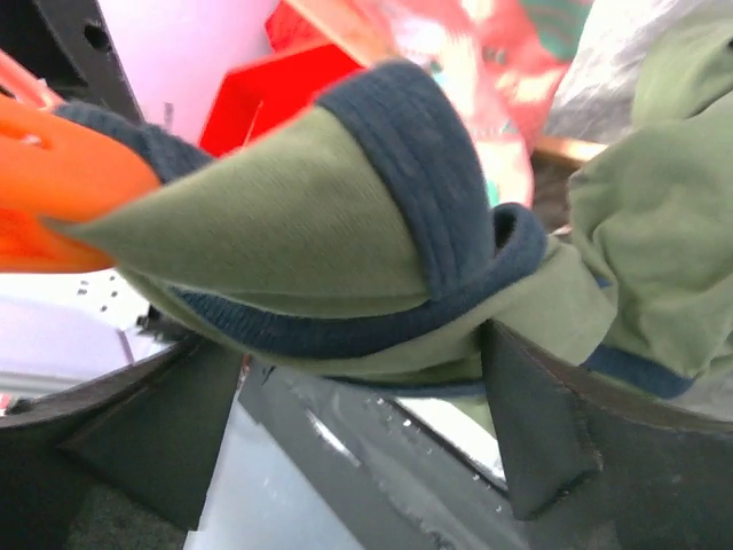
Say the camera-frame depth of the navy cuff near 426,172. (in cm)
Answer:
9.7 centimetres
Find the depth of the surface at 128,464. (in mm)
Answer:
83 millimetres
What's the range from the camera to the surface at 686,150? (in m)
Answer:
0.201 metres
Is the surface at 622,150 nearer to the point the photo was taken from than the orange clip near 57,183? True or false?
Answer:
false
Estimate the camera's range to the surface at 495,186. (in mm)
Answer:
338 millimetres
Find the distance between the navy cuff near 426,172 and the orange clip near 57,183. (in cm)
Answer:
6.9 centimetres
